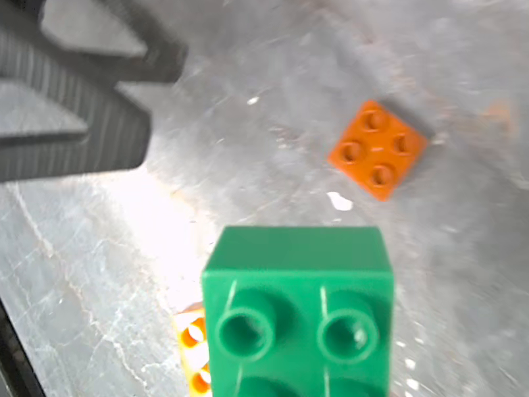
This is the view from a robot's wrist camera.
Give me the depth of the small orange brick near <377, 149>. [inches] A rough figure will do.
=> 8
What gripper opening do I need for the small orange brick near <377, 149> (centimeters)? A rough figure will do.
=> 3
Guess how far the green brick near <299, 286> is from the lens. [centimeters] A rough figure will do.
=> 7
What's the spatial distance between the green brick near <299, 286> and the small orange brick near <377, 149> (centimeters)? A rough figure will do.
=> 13
